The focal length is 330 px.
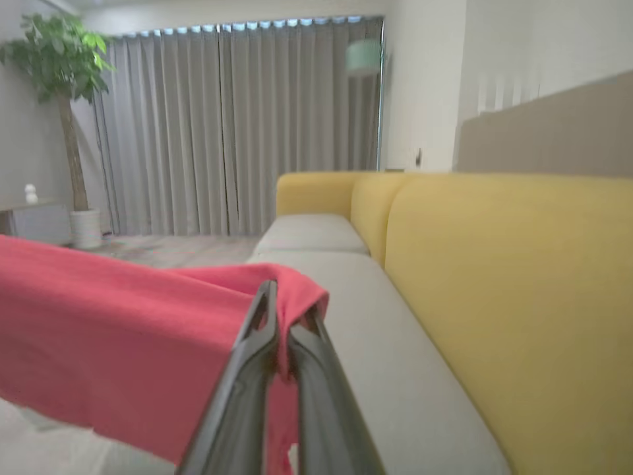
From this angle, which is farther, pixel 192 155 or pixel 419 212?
pixel 192 155

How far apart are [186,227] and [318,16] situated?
7.852ft

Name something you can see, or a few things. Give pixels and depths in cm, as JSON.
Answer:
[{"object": "garment", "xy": [55, 311], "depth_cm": 13.9}]

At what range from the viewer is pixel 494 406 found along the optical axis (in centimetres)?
51.1

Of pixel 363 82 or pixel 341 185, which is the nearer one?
pixel 341 185

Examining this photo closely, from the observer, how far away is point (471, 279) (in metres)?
0.639

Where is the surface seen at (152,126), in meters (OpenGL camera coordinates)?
(-1.685, 1.149, -3.271)

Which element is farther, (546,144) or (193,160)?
(193,160)

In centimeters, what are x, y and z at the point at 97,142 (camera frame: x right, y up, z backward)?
(-230.0, 101.5, -326.0)

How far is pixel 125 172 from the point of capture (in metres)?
3.349

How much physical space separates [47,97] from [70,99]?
7.67 inches

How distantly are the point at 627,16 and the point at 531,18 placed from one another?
50.1 centimetres

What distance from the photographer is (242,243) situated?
3067mm

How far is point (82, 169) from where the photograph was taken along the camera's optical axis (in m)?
2.910

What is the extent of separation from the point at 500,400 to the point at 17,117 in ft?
11.199

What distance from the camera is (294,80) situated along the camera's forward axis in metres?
3.229

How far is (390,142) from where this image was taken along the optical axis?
2792mm

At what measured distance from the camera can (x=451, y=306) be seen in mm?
711
